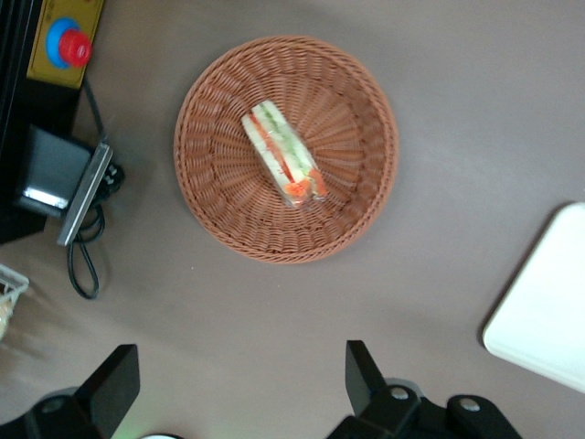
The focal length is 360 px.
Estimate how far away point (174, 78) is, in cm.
49.8
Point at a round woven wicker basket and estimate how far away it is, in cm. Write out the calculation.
Position in the image: (327, 96)
Opposite edges: (286, 37), (286, 262)
Apparent size = 262 - 37 = 225 px
Real size ≈ 29.0 cm
Distance = focal length × real size / apparent size = 360 × 29.0 / 225 = 46.4 cm
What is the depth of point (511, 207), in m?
0.52
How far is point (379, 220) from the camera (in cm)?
53.3
